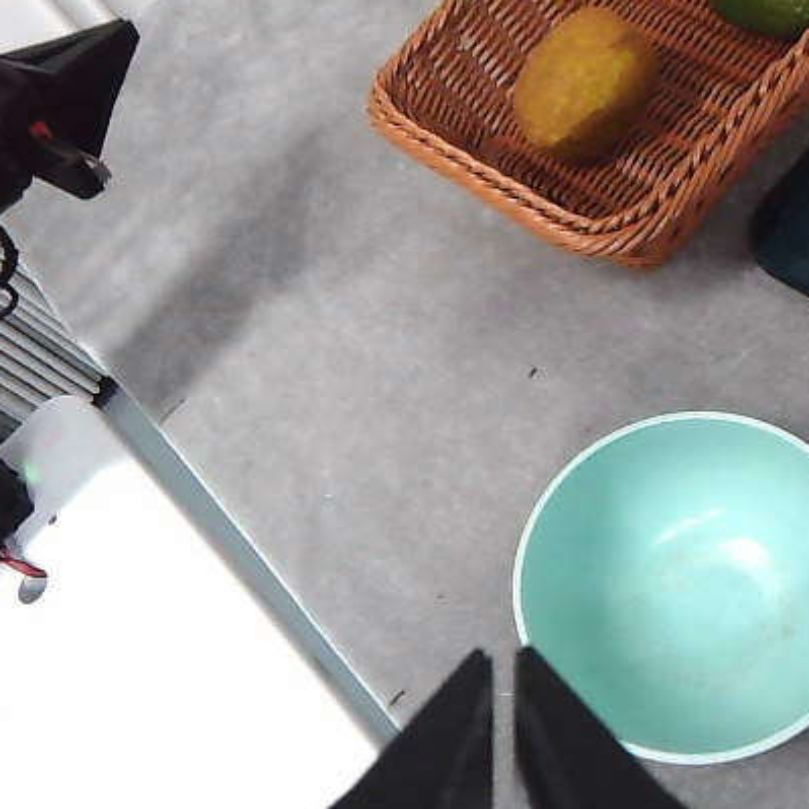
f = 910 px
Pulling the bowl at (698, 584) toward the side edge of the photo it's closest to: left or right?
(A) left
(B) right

(B) right

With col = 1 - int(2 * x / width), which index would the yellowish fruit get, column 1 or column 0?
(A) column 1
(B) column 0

(B) column 0

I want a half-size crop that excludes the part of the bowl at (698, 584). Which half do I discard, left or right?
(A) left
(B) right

(B) right

